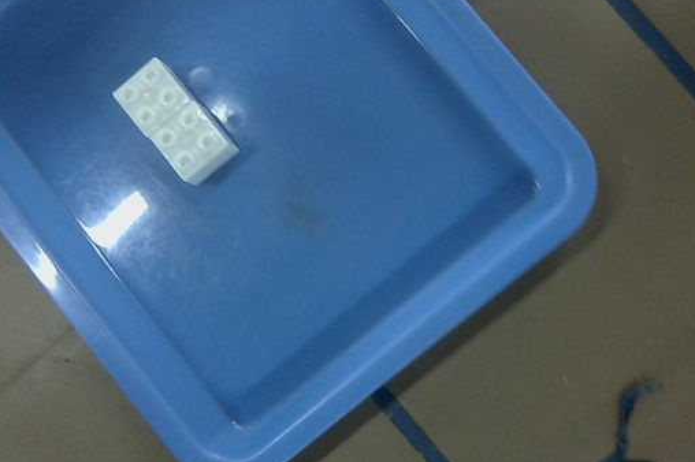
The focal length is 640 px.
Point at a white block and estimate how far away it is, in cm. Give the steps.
Position in the image: (153, 97)
Edge pixels: (134, 75), (215, 169)
Apparent span = √((215 − 134)² + (169 − 75)²) = 124 px
True span ≈ 6.6 cm
Depth = focal length × true span / apparent span = 640 × 6.6 / 124 = 34.1 cm
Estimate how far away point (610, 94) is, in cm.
34.0
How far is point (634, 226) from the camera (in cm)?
33.8
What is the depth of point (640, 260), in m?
0.34
